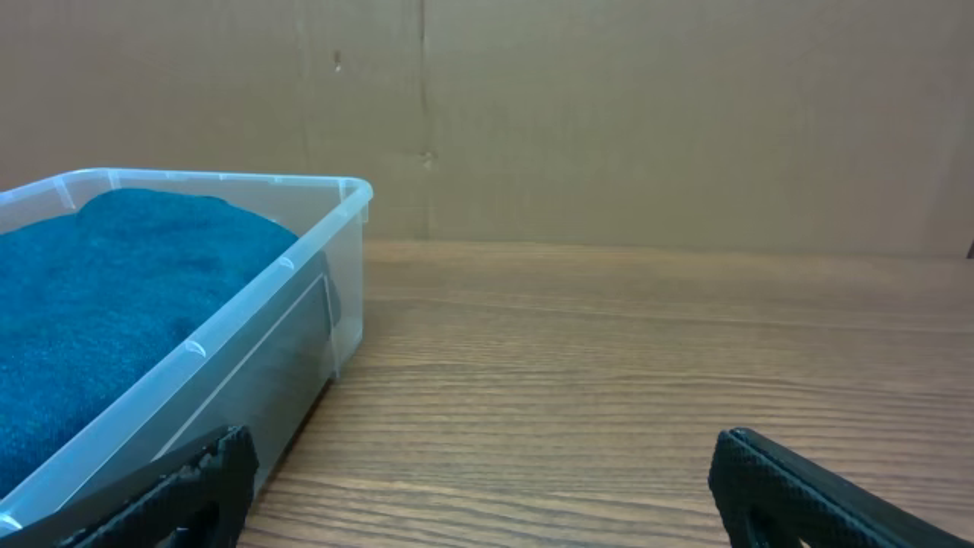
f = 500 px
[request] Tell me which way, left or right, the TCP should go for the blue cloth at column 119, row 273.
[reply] left
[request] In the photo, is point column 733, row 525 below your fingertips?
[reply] yes
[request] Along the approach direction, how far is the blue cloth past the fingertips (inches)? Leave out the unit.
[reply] 7.8
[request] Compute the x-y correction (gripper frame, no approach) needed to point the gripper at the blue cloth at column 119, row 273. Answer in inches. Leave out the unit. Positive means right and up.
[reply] [-8.8, -2.1]
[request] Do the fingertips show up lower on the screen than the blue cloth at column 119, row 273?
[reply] yes
